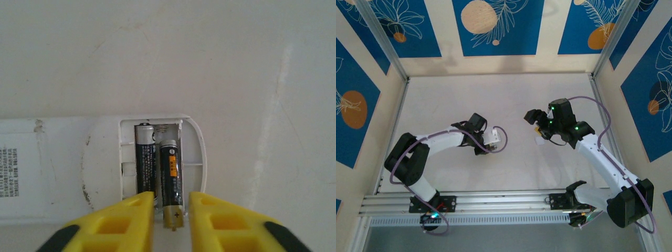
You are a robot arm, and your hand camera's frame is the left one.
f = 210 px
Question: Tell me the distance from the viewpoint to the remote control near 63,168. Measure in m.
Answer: Approximately 0.099 meters

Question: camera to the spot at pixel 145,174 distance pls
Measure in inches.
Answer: Approximately 3.9 inches

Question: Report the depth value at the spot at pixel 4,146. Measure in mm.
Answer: Approximately 99 millimeters

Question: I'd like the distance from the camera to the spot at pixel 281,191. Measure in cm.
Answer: Approximately 11.9 centimeters

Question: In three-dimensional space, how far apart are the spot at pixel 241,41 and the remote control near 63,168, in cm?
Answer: Approximately 11.8 centimeters

